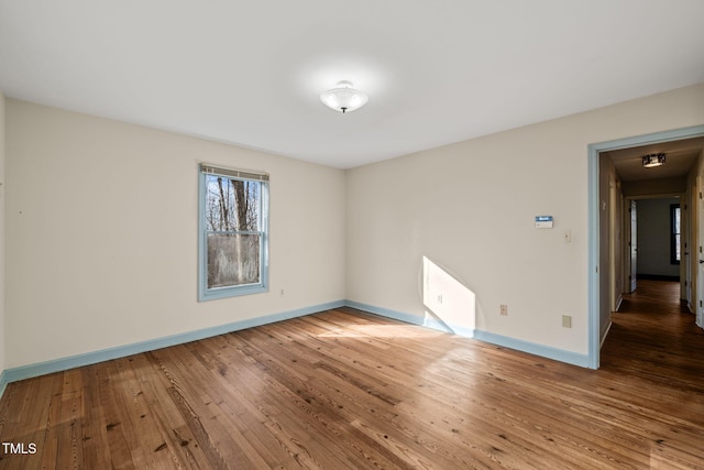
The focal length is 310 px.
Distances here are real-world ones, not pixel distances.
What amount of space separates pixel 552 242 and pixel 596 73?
1.59 m

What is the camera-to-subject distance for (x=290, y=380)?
271 cm

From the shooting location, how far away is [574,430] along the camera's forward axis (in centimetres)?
200

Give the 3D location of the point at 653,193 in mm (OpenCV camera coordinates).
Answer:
(5807, -804, 5879)

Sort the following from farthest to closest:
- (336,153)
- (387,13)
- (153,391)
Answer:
(336,153) > (153,391) > (387,13)

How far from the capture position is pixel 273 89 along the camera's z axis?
2.54m

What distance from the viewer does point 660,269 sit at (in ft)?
27.2

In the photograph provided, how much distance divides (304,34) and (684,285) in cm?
771

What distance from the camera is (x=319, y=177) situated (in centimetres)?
514

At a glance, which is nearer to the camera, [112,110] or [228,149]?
[112,110]

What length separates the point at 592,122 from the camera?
2.92 meters

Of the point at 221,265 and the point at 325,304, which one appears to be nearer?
the point at 221,265

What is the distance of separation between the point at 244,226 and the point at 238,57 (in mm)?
2577

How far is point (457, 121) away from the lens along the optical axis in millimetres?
3215

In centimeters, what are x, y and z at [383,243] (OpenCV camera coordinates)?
(50, 14, 492)

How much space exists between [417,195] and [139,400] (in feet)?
12.4

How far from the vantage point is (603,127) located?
113 inches

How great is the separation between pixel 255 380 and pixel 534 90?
3437 millimetres

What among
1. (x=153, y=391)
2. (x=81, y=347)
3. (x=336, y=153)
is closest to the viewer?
(x=153, y=391)

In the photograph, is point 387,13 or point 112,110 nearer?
point 387,13

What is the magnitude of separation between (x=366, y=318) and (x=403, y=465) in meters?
3.02

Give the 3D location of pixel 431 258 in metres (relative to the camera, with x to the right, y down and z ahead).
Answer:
(1.11, 0.32, 4.25)

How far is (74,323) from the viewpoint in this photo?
9.71ft
